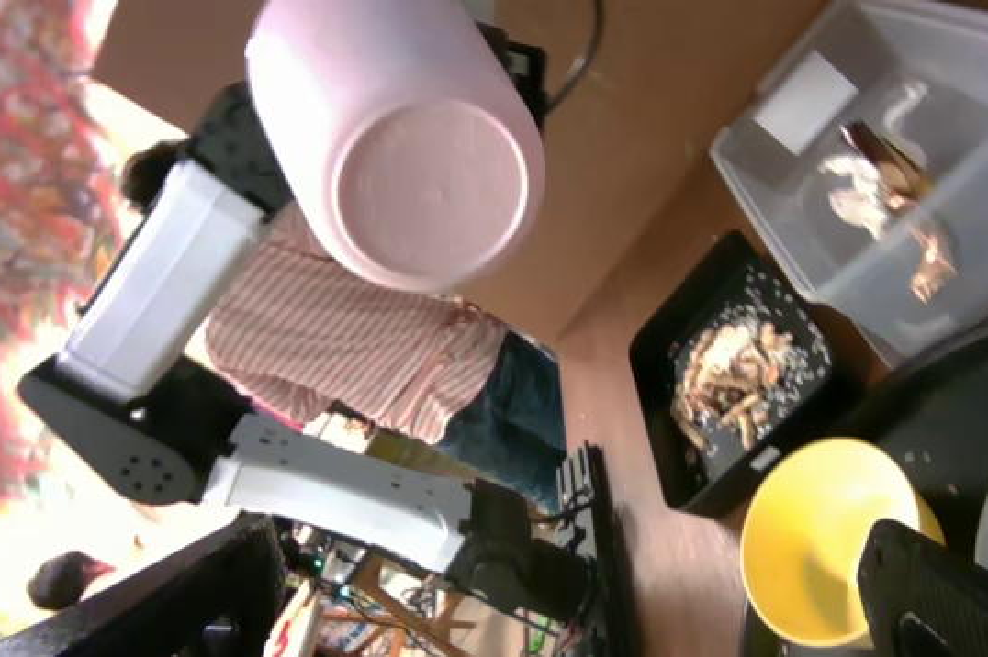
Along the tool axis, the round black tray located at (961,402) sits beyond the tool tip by ten inches.
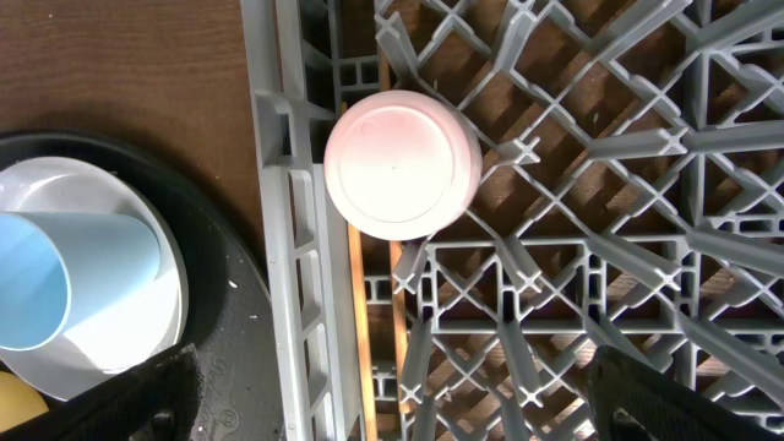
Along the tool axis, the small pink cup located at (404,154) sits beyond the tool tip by three inches.
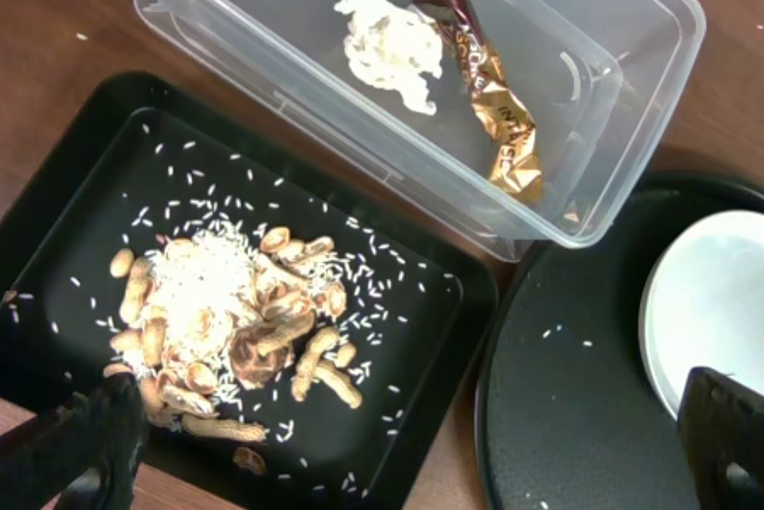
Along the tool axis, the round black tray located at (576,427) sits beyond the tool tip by eight inches.
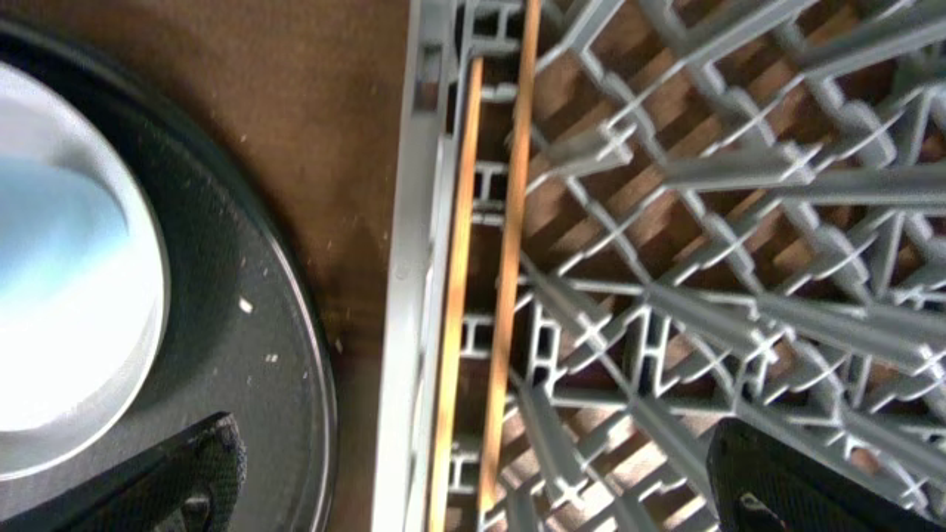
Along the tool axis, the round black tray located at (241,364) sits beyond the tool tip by five inches.
